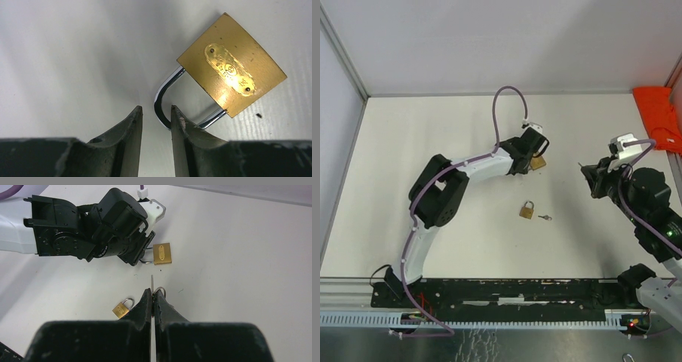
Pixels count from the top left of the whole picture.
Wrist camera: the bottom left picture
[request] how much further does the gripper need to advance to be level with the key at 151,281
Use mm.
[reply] 180
